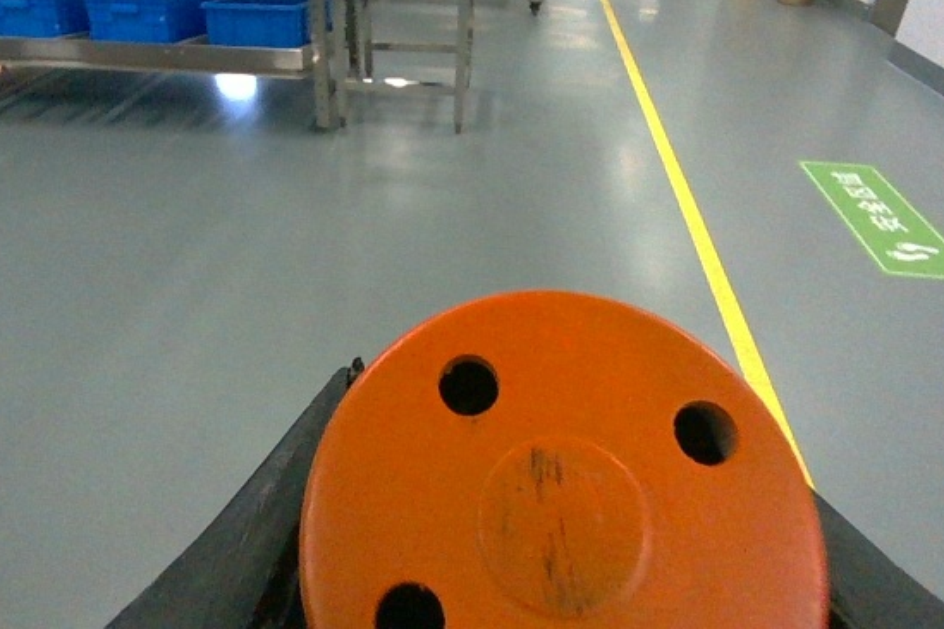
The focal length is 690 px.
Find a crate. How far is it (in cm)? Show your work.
Location: (257, 18)
Edge pixels: (207, 18), (308, 18)
Apparent span = 308 - 207 = 101 px
Physical span ≈ 35.7 cm
Depth = focal length · physical span / apparent span = 690 · 35.7 / 101 = 243.9 cm
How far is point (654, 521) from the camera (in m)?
0.065
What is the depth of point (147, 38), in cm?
253.4
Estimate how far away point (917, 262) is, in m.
2.014
